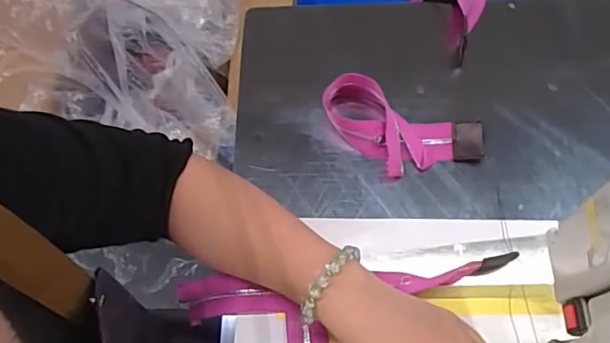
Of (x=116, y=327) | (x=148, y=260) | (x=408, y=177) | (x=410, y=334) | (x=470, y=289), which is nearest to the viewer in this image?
(x=410, y=334)

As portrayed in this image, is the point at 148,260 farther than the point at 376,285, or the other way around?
the point at 148,260

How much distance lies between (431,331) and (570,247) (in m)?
0.11

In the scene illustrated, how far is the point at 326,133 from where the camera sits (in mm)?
494

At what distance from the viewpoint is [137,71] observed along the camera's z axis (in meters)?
0.66

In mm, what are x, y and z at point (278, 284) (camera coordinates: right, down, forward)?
(-19, 82, 387)

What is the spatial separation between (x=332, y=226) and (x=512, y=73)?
0.747ft

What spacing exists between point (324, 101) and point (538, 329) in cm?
25.3

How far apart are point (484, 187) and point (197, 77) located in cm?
41.1

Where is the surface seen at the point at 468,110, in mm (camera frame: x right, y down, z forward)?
(152, -57, 496)

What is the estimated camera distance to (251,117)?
0.50 metres

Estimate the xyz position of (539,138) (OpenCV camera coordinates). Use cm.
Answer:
(20.8, -2.9, 47.2)

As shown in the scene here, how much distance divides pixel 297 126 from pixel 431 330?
0.751ft

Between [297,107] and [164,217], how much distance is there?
0.526 feet

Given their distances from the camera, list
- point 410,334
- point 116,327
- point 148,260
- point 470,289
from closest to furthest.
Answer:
point 410,334 → point 116,327 → point 470,289 → point 148,260

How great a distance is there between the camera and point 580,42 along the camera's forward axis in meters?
0.50

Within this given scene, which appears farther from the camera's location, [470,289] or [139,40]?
[139,40]

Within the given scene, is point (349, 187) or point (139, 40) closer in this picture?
point (349, 187)

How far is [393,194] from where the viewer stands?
1.526 ft

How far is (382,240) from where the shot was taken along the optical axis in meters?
0.45

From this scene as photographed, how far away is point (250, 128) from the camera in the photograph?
50.0cm

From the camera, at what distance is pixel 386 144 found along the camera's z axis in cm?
46.8

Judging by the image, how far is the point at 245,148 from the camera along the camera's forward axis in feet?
1.61
